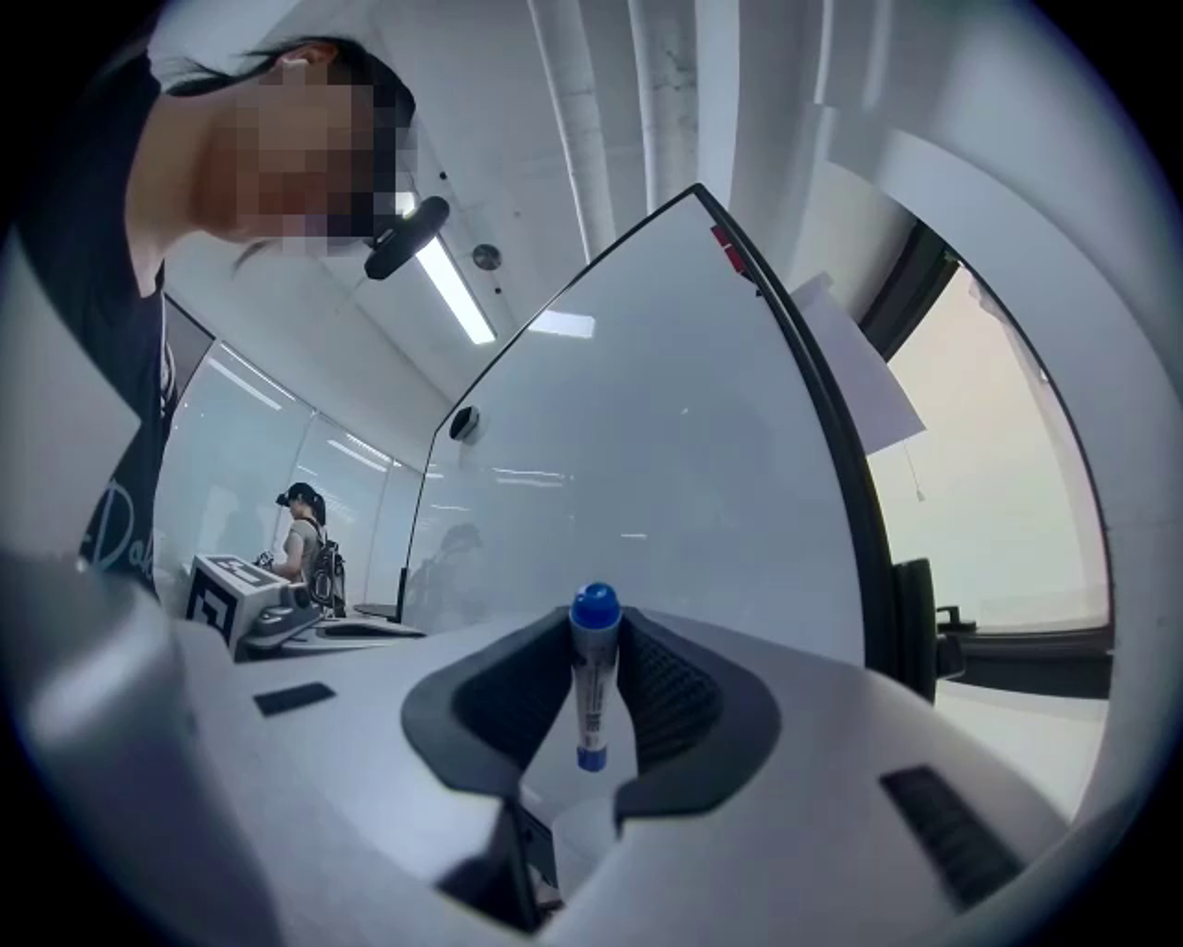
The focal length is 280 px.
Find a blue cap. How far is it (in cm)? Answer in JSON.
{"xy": [597, 609], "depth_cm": 9.3}
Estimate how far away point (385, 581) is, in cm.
258.0
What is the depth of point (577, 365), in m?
0.400
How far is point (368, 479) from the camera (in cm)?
249.1
